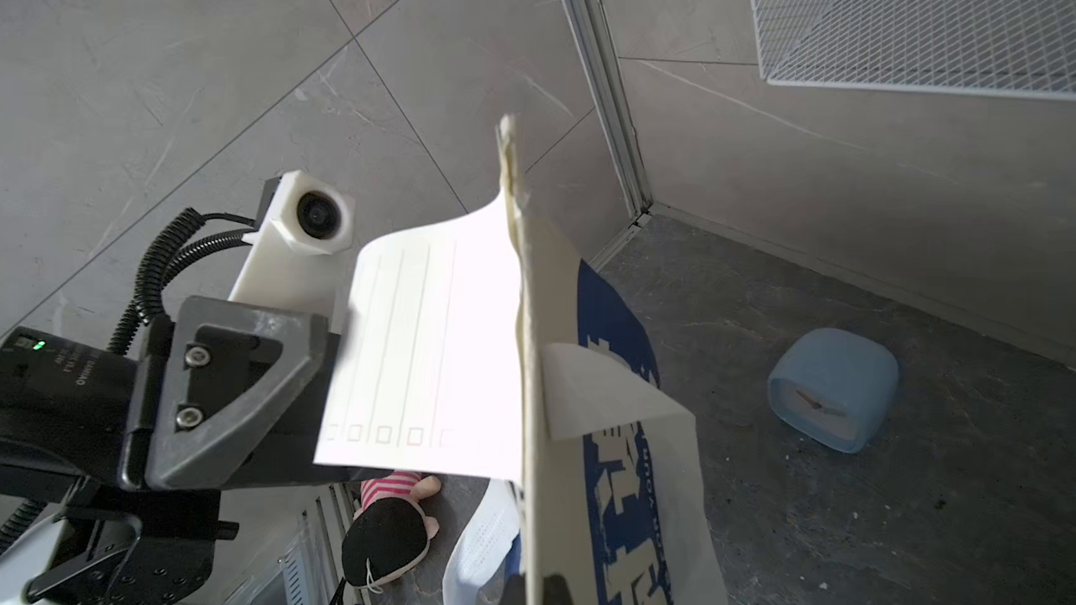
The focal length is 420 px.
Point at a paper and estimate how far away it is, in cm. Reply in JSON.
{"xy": [425, 408], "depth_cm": 11.1}
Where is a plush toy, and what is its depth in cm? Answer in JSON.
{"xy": [391, 531], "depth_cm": 52.5}
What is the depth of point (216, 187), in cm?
47.1
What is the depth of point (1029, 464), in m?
0.359
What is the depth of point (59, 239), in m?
0.425
